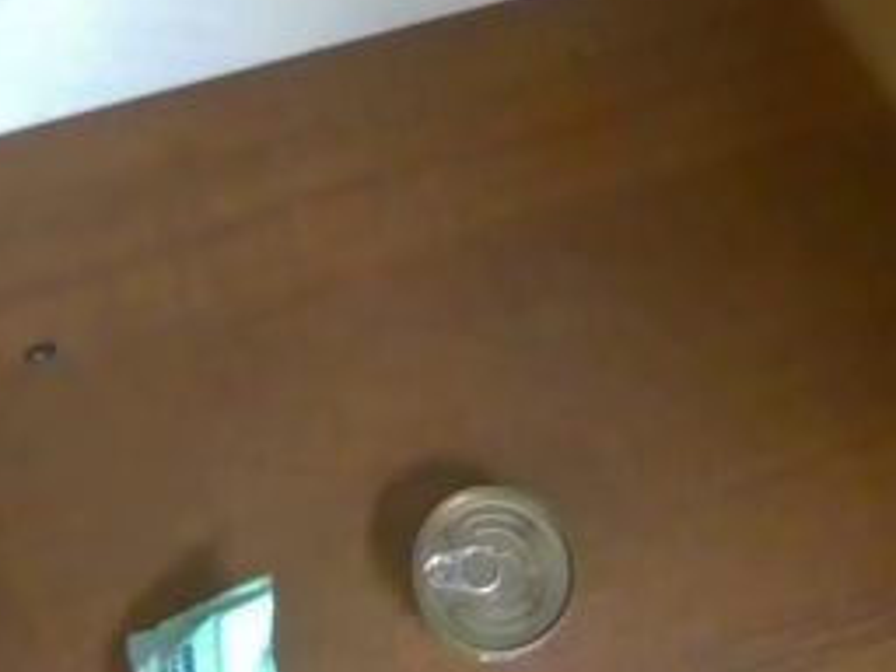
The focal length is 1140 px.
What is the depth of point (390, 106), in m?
0.69
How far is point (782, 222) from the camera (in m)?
0.66
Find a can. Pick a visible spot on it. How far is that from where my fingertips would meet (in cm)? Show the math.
Where the fingertips would meet: pixel (379, 595), depth ≈ 9.5 cm
Can: pixel (498, 579), depth ≈ 52.2 cm
Forward = object depth - fingertip depth = 52.2 - 9.5 = 42.7 cm
Right of the fingertips ≈ 5.4 cm
Down from the fingertips ≈ 15.0 cm
Distance = sqrt(forward^2 + right^2 + down^2) = sqrt(42.7^2 + 5.4^2 + 15.0^2) = 45.6 cm
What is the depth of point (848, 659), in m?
0.54
